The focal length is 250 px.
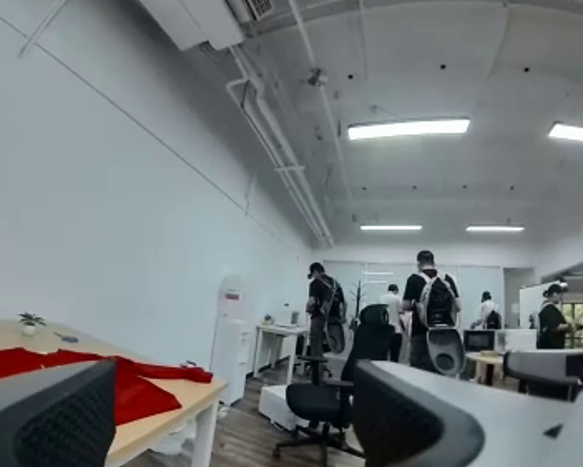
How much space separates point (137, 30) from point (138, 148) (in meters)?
0.956

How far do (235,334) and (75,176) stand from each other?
1912mm

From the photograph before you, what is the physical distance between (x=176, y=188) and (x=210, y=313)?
1.239 meters

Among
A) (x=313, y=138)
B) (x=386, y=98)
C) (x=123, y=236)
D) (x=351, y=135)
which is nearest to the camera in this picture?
(x=123, y=236)

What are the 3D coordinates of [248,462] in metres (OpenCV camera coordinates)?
(-0.203, 1.444, 1.221)

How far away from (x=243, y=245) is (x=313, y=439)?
2.106m

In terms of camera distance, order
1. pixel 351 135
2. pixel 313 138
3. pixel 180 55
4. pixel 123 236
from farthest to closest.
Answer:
1. pixel 313 138
2. pixel 351 135
3. pixel 180 55
4. pixel 123 236

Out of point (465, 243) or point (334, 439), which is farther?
point (465, 243)

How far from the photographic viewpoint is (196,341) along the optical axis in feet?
6.744

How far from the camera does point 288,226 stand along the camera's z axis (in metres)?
4.568

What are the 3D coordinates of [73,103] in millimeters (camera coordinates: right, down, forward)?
(-1172, -761, 991)

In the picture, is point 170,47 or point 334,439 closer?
point 334,439

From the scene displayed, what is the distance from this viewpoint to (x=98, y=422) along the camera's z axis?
0.225ft

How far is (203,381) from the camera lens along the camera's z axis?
28.65 inches

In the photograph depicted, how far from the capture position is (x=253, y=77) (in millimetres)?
1936

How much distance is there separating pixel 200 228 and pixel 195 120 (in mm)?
1002

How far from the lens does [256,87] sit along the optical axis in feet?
6.597

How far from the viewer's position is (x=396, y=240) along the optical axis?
561.9 centimetres

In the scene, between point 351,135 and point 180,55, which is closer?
point 180,55

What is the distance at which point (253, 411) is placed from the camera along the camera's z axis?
79.78 inches

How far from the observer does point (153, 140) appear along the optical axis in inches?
63.04

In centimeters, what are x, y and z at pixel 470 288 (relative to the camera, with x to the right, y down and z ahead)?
(385.4, 110.4, 492.5)

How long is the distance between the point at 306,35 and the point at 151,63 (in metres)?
1.194
